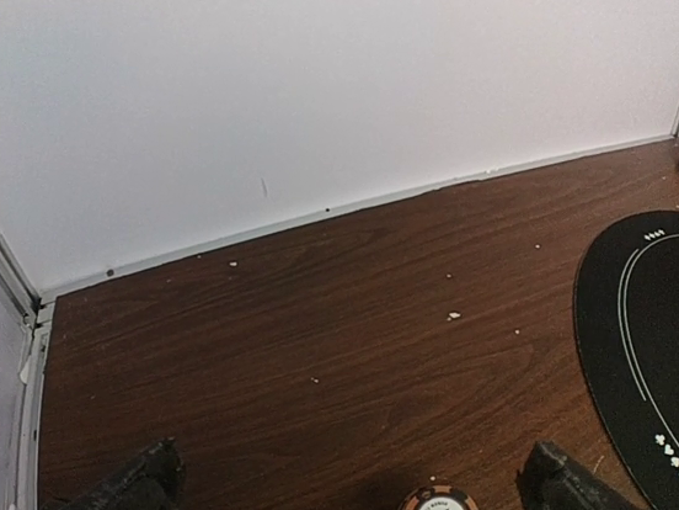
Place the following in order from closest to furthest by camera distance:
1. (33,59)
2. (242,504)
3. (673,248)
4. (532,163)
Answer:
1. (242,504)
2. (33,59)
3. (673,248)
4. (532,163)

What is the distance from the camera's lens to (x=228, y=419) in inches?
10.67

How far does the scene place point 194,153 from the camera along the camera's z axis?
38.4cm

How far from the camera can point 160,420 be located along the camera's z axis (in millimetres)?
270

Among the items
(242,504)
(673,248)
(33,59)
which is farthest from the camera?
(673,248)

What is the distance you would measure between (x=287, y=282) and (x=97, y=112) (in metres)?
0.240

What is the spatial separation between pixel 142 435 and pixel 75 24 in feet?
1.105

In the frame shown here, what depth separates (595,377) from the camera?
0.271m

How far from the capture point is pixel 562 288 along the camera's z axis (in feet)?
1.141

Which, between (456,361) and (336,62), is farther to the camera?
(336,62)

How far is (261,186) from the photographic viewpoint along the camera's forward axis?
17.11 inches

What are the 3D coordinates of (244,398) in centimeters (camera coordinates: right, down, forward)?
(-7.0, 10.4, 28.5)

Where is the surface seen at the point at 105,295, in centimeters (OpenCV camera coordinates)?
(-23.8, 4.0, 37.5)

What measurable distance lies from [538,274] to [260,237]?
11.20 inches

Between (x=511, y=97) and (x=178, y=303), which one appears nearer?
(x=178, y=303)

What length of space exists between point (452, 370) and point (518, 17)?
1.332ft

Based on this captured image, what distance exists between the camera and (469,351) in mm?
305

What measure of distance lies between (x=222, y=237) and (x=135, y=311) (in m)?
0.134

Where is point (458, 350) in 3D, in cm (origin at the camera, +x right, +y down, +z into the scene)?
(9.2, 7.4, 30.7)

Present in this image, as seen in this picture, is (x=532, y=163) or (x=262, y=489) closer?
(x=262, y=489)

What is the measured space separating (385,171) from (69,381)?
39.8cm

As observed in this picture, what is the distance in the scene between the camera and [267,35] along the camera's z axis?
339 millimetres

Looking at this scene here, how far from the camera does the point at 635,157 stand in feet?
1.817
